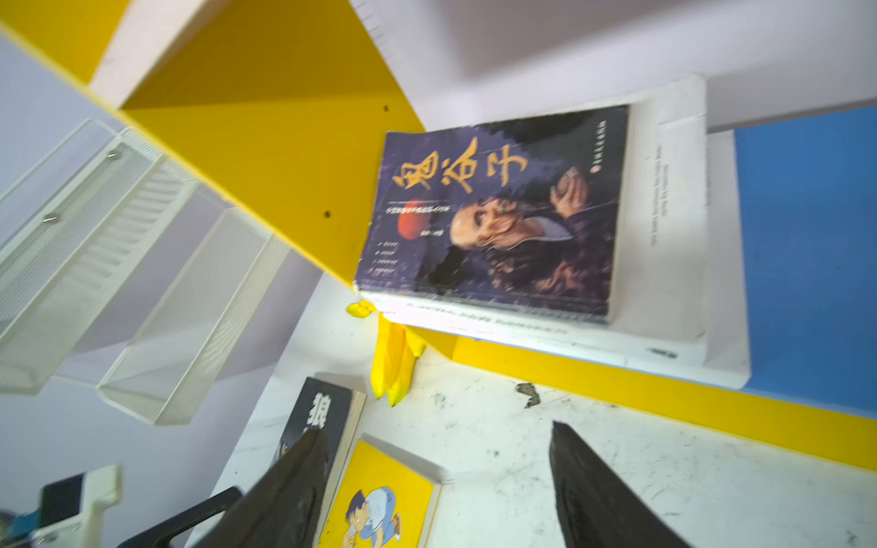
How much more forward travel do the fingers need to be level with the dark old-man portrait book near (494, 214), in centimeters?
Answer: 16cm
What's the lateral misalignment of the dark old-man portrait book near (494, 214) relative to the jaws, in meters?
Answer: right 0.04m
